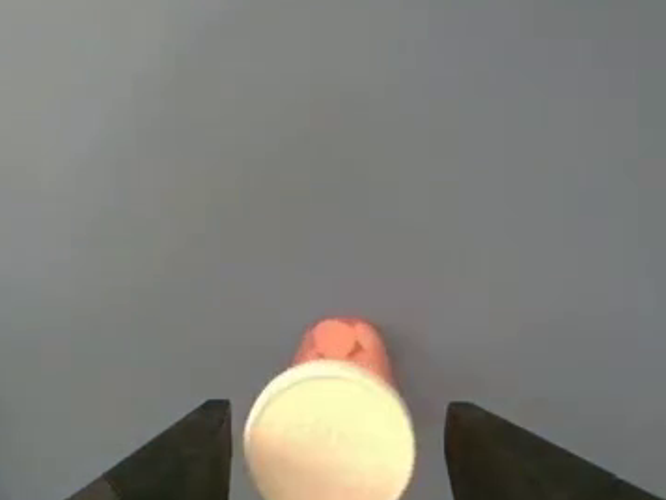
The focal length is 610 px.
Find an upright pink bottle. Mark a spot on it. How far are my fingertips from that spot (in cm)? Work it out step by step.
Where the fingertips would meet: pixel (341, 426), depth ≈ 11.0 cm
Upright pink bottle: pixel (331, 433), depth ≈ 8.5 cm
Ahead = object depth − fingertip depth = 8.5 − 11.0 = -2.5 cm
Right of the fingertips ≈ -0.4 cm
Down from the fingertips ≈ -0.3 cm
Straight-line distance = √(ahead² + right² + down²) = √((-2.5)² + (-0.4)² + (-0.3)²) = 2.5 cm
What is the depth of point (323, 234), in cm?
14.1
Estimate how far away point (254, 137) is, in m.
0.14
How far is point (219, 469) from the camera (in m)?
0.09
